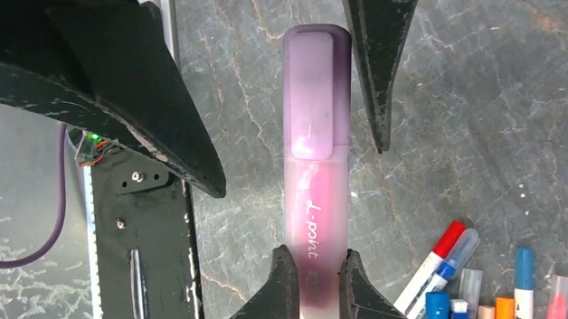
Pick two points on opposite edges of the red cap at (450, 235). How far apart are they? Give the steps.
Actual span ~ 3.1 cm
Edge pixels: (437, 255), (460, 222)
Span in pixels = sqrt((460 - 437)**2 + (255 - 222)**2) = 40 px
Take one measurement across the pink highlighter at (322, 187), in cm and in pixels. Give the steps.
Actual span ~ 2.2 cm
Edge pixels: (285, 187), (348, 187)
Span in pixels = 348 - 285 = 63 px
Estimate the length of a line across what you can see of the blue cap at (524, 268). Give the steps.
Actual span ~ 3.0 cm
Edge pixels: (524, 248), (524, 289)
Span in pixels = 289 - 248 = 41 px
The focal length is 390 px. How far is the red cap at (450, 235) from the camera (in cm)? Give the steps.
Depth = focal length * actual span / span in pixels = 390 * 3.1 / 40 = 30.2 cm
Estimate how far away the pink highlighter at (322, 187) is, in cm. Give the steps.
Depth = focal length * actual span / span in pixels = 390 * 2.2 / 63 = 13.6 cm
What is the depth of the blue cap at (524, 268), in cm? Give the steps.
Depth = focal length * actual span / span in pixels = 390 * 3.0 / 41 = 28.5 cm
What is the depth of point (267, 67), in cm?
37.0
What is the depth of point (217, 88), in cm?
38.5
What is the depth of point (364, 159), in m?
0.335
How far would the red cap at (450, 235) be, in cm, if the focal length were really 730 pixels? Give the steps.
Depth = focal length * actual span / span in pixels = 730 * 3.1 / 40 = 56.6 cm
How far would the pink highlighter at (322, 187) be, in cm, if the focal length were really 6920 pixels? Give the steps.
Depth = focal length * actual span / span in pixels = 6920 * 2.2 / 63 = 241.7 cm
